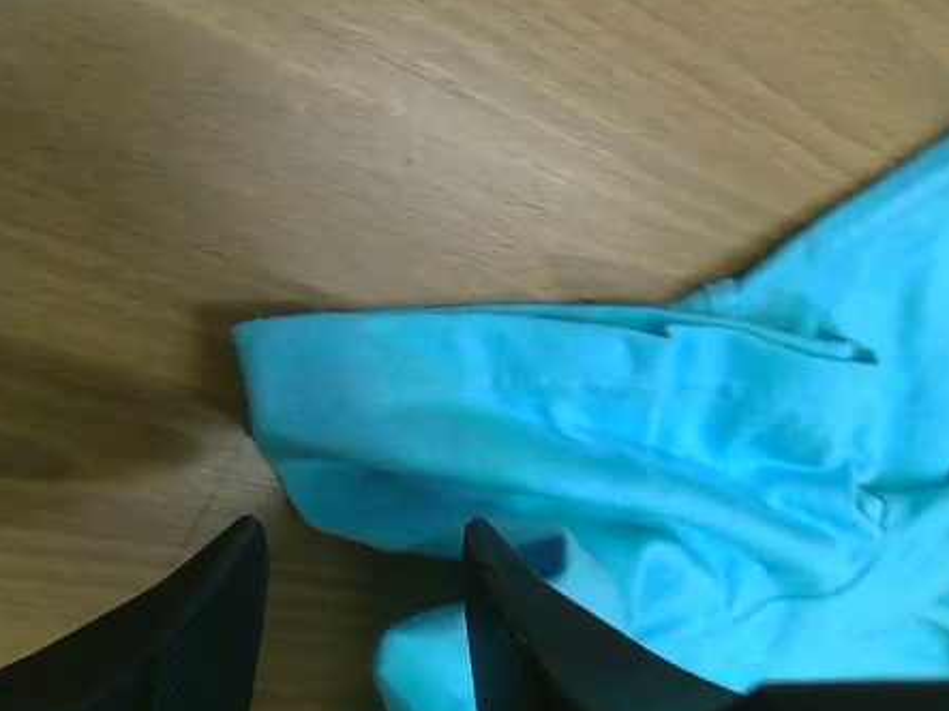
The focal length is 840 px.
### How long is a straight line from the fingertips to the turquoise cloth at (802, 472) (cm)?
12.8

